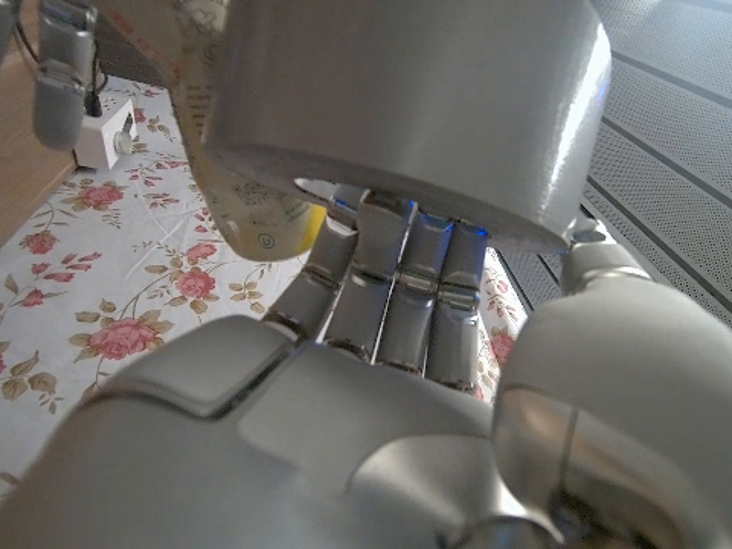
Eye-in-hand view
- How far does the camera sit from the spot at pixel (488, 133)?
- I'd estimate 7.3cm.
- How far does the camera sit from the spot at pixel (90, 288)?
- I'd estimate 49.6cm.
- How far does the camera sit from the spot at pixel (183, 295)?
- I'd estimate 51.9cm.
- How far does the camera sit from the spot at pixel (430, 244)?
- I'd estimate 11.7cm.
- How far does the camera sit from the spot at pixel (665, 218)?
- I'd estimate 103.8cm.
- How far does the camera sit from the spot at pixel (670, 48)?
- I'd estimate 104.0cm.
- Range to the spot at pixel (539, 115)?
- Around 7.5cm.
